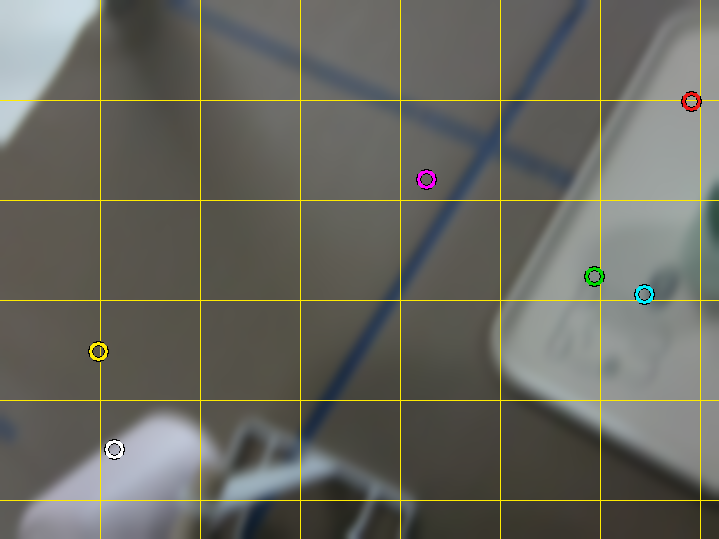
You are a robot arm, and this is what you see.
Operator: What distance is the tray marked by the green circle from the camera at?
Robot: 37.6 cm
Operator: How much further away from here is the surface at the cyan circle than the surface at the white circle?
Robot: 6.6 cm
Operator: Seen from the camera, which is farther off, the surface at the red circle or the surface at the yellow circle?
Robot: the surface at the yellow circle
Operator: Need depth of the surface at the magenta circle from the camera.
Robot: 42.1 cm
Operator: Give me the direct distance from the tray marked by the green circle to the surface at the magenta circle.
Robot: 13.6 cm
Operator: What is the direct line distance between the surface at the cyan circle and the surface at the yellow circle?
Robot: 41.0 cm
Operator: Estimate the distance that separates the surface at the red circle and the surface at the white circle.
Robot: 42.7 cm
